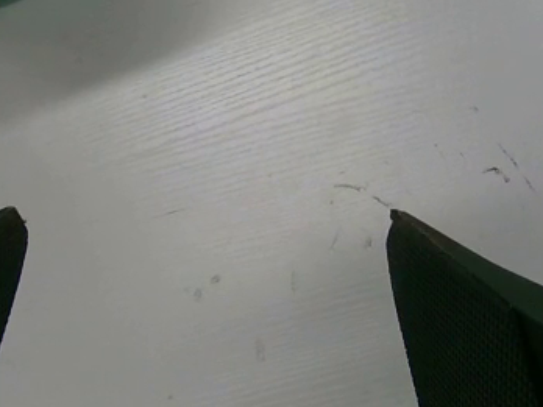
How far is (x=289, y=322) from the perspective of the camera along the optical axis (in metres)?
0.386

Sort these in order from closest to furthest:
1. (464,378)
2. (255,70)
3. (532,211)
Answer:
(464,378)
(532,211)
(255,70)

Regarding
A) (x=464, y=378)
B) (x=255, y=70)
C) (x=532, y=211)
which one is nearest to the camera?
(x=464, y=378)

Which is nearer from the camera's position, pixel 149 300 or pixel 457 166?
pixel 457 166

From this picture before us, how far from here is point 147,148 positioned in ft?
1.325

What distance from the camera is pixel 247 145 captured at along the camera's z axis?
1.285 feet

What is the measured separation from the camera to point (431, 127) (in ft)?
1.219

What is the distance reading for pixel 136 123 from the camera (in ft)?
1.331

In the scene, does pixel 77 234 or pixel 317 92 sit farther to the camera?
pixel 77 234

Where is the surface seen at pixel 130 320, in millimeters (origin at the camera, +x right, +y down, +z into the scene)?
(-94, 77, 405)

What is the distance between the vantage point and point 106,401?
0.407 metres

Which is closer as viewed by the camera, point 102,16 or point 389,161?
point 389,161

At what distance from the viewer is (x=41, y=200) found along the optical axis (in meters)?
0.418

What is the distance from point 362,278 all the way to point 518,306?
11.35 inches

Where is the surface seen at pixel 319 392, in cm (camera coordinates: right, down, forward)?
(2.8, 11.4, 38.3)

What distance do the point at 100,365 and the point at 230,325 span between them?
0.094 metres

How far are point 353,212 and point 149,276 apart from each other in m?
0.139

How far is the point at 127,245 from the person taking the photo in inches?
15.97

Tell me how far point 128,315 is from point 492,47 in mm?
284

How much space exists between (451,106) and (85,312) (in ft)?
0.889

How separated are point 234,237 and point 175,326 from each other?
70 millimetres

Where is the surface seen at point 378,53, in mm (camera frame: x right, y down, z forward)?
(66, -93, 377)

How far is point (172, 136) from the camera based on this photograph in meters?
0.401
